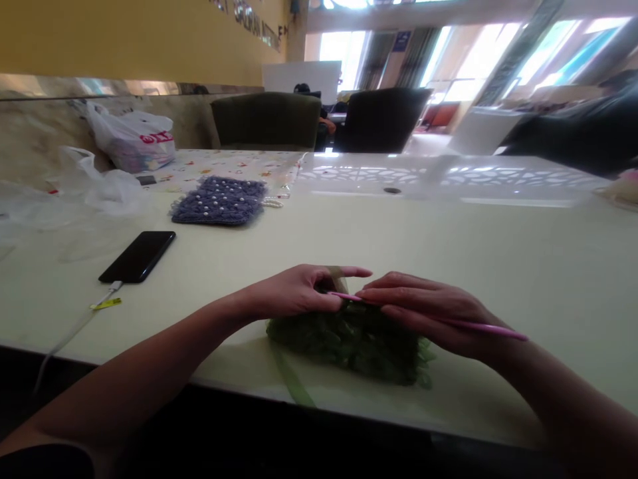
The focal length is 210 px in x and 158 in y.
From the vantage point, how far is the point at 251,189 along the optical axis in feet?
1.94

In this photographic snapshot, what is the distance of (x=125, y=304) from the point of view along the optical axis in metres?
0.27

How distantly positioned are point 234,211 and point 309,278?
341mm

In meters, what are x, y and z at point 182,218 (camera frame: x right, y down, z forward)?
(-0.336, -0.070, 0.454)

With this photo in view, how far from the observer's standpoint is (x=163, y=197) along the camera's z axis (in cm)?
56.6

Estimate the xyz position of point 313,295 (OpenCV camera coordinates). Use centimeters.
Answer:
(-0.7, 7.4, 20.8)

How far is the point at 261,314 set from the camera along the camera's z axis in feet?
0.64

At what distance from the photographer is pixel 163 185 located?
2.124 feet

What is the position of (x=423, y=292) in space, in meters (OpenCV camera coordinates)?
(0.086, 0.061, 0.198)

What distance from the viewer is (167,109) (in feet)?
3.23

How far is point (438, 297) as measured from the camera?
0.19 metres

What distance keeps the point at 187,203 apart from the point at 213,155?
751 mm

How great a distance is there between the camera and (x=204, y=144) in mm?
1468

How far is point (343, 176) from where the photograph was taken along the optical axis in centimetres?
542.3

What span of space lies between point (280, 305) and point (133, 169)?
0.99m
